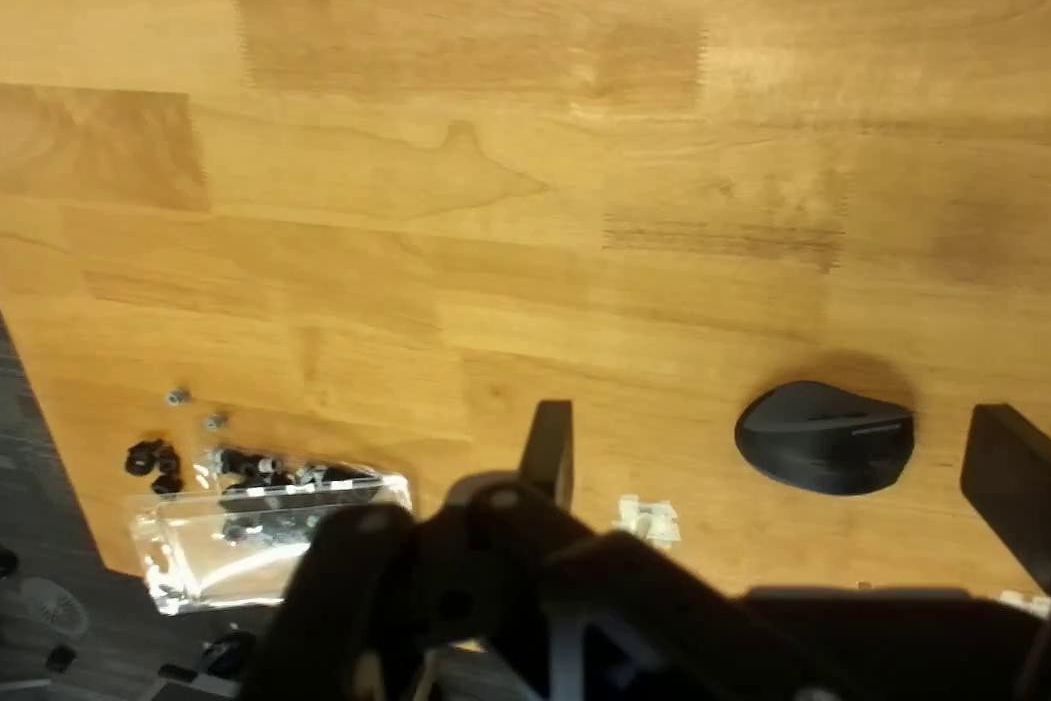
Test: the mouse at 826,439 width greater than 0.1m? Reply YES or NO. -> NO
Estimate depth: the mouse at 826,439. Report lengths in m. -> ~0.421m
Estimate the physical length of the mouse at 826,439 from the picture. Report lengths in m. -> ~0.102m
